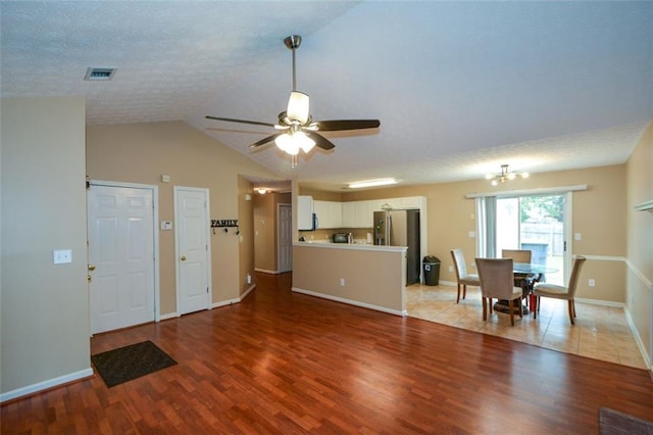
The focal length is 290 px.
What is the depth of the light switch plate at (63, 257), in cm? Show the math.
Endpoints: (52, 256), (72, 256)
Physical size ≈ 18.5 cm
Apparent size = 72 - 52 = 20 px
Depth = focal length × physical size / apparent size = 290 × 18.5 / 20 = 268.2 cm
